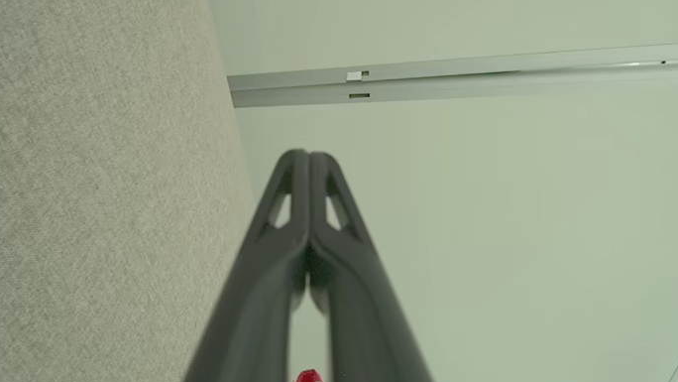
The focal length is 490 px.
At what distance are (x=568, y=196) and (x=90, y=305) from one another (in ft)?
2.724

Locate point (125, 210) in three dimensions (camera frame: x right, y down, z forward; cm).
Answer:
(-10.5, 1.0, 23.2)

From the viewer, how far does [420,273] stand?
100.0 centimetres

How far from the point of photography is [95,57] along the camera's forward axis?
0.204 metres

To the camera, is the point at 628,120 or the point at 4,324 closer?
the point at 4,324

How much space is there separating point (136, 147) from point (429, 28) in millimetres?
537

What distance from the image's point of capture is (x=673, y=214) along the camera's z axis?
2.870 ft

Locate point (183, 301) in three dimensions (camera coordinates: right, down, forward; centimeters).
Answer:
(-9.5, 6.8, 29.9)

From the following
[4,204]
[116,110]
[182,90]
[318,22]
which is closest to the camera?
[4,204]

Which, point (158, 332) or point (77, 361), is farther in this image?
point (158, 332)

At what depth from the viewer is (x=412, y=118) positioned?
78.7 cm

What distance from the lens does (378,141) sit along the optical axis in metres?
0.811

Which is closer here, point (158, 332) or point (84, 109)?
point (84, 109)

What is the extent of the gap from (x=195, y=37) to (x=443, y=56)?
455 mm

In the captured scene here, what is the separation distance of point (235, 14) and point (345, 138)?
267 millimetres

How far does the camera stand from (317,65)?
73.3 centimetres

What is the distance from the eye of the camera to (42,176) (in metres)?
0.173

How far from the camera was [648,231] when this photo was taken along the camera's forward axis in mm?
891

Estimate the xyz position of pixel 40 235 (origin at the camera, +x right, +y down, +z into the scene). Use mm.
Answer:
(-112, 17, 174)

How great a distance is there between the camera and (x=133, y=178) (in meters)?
0.239

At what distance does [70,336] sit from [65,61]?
113mm

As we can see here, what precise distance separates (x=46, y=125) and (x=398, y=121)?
2.164 ft

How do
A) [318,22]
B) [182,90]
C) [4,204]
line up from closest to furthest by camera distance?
[4,204]
[182,90]
[318,22]
